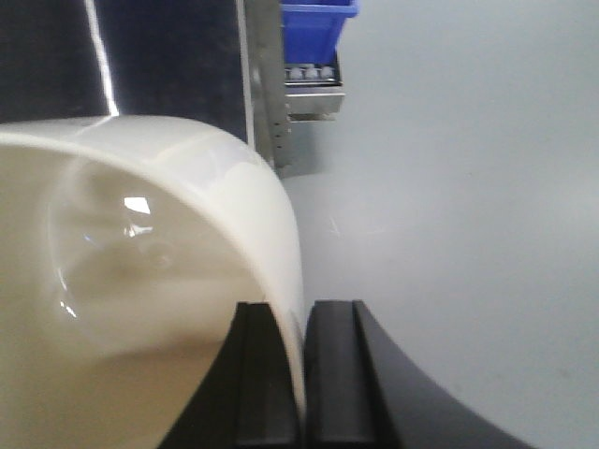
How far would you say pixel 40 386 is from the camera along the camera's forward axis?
0.520 ft

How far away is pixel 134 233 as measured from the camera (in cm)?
17.2

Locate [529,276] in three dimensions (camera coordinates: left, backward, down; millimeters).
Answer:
(-585, -1186, 171)

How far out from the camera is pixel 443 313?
1137 mm

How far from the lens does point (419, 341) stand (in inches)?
43.75

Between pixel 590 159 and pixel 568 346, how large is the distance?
504mm

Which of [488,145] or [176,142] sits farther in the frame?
[488,145]

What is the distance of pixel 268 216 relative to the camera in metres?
0.120

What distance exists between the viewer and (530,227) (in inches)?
48.59

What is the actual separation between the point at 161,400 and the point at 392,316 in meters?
1.017

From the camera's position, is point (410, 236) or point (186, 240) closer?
point (186, 240)

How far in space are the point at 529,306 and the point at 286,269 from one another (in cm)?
121.1

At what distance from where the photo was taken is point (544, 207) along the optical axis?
126.0 cm

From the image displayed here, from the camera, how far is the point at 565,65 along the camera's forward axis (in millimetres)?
1439

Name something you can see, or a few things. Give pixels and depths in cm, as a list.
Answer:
- white bin (141, 235): 17.3 cm
- steel rack tier (309, 76): 107.0 cm

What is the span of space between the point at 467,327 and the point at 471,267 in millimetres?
151

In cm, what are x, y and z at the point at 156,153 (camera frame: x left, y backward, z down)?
(3.1, -10.2, -1.2)

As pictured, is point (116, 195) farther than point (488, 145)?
No
